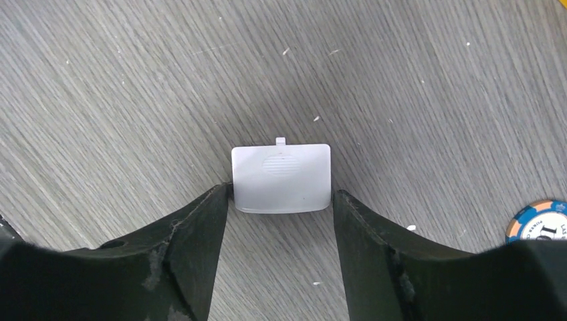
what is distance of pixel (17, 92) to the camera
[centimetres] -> 13.9 centimetres
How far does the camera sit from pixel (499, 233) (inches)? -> 6.3 inches
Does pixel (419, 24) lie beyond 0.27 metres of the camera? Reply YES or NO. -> NO
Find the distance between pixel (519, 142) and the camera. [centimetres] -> 14.7 centimetres
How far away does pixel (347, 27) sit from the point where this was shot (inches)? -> 5.2 inches
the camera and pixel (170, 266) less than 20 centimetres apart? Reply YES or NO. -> YES
